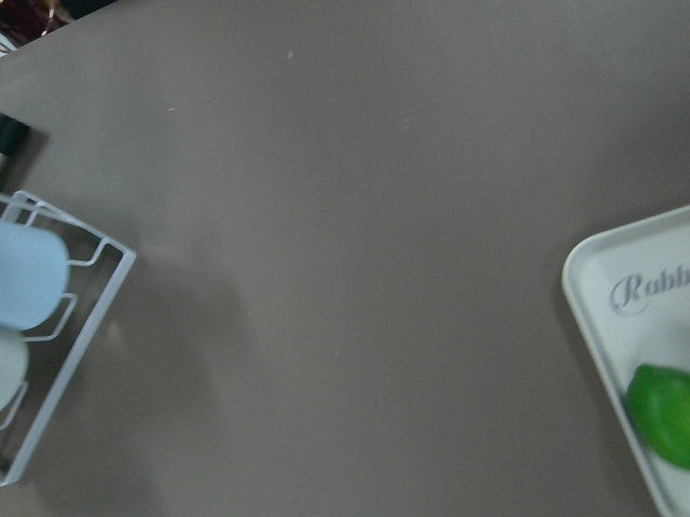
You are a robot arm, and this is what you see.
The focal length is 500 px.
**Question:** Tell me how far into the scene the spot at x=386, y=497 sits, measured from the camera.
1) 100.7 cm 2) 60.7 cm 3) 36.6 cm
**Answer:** 3) 36.6 cm

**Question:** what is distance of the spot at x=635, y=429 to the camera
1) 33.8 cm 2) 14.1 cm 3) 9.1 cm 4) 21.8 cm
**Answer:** 1) 33.8 cm

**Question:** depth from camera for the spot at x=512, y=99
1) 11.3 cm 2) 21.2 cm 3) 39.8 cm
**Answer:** 3) 39.8 cm

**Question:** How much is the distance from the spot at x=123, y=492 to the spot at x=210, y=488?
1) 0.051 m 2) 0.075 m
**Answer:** 2) 0.075 m

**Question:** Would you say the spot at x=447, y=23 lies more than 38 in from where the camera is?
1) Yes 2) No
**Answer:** 2) No

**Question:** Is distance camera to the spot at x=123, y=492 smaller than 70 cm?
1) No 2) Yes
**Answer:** 2) Yes

